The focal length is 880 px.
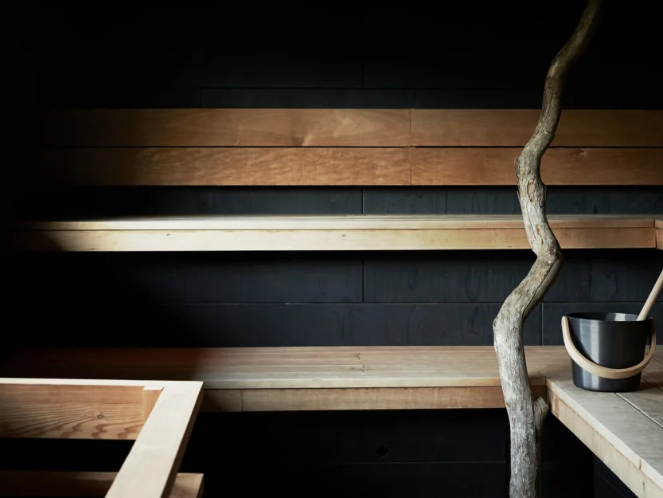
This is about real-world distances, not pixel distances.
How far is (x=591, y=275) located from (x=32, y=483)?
7.65 ft

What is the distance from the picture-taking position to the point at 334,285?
3.50 m

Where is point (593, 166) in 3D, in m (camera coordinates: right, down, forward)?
(1.03, -0.32, 3.43)

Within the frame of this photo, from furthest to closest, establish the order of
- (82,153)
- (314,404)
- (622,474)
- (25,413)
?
1. (82,153)
2. (314,404)
3. (622,474)
4. (25,413)

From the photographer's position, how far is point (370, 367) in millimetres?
3095

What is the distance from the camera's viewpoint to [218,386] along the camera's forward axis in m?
2.89

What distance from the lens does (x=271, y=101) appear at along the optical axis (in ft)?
11.3

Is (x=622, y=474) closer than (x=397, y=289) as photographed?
Yes

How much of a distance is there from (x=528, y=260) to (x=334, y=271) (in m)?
0.78

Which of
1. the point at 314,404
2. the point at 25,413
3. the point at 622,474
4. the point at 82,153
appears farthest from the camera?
the point at 82,153

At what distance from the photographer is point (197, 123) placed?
342cm

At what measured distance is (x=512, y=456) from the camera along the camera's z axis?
2839 mm

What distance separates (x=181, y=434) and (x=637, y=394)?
1705 millimetres

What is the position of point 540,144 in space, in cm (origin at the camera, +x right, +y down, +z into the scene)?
(68, -34, 283)

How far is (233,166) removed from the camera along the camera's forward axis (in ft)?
11.3

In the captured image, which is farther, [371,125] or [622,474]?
[371,125]

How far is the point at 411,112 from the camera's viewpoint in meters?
3.41

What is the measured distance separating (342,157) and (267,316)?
2.30ft

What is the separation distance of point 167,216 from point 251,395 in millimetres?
873

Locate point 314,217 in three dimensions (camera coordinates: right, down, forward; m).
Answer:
(-0.06, -0.11, 3.20)

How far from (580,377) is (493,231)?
1.94 ft

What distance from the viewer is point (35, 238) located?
309 centimetres

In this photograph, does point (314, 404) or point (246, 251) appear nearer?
point (314, 404)
